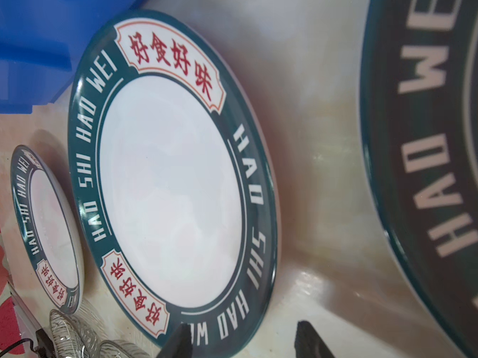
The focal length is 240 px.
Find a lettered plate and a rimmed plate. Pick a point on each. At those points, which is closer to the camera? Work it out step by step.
Lettered plate: at (176, 194), depth ≈ 14.4 cm
Rimmed plate: at (48, 227), depth ≈ 28.9 cm
Compare the depths: 14.4 < 28.9
Answer: lettered plate
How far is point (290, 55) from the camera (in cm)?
9.1
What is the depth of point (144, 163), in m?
0.15
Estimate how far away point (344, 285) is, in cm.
9.8
